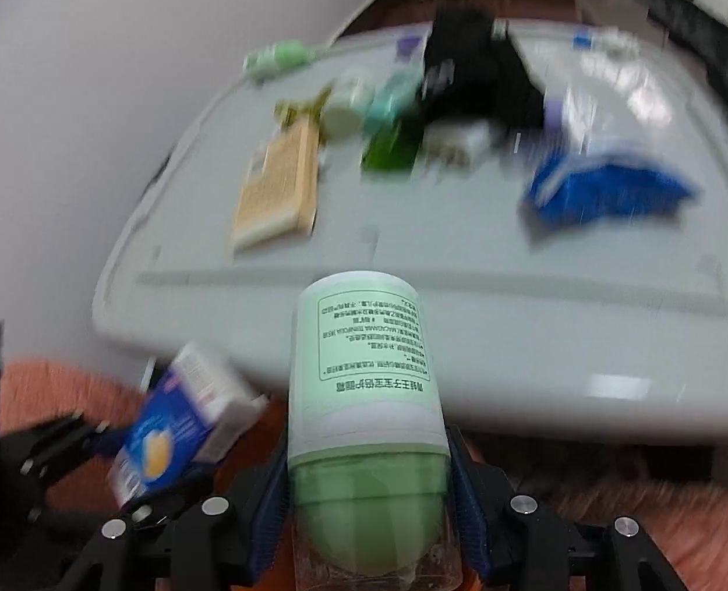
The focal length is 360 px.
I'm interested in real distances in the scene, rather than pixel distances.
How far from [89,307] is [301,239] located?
0.54m

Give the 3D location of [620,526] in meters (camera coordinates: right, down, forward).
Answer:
(0.060, 0.050, 0.053)

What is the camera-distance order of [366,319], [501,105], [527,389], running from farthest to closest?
[501,105] > [527,389] > [366,319]

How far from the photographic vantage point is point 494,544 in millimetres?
60

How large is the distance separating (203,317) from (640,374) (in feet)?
0.91

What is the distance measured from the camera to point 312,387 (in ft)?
0.32

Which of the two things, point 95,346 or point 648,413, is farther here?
point 95,346

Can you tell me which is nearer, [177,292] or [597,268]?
[597,268]

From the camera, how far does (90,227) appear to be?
1.659 feet

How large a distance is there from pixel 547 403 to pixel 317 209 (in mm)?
196

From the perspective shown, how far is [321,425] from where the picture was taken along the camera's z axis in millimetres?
90

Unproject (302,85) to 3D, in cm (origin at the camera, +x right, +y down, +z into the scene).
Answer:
(-7.4, -25.9, 37.8)

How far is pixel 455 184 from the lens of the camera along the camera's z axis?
22.6 cm

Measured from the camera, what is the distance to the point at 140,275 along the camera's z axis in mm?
306

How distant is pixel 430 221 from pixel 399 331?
129mm

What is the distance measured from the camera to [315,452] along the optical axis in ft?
0.28

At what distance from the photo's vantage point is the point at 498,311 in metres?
0.17

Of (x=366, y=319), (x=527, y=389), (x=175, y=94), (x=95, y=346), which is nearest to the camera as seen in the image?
(x=366, y=319)

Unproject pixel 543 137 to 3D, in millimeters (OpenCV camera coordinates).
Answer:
(120, -114, 207)

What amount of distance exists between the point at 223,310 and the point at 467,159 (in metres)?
0.20

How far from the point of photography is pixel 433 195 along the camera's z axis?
0.23m

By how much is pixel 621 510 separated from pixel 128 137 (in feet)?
2.95

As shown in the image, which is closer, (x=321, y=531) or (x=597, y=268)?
(x=321, y=531)
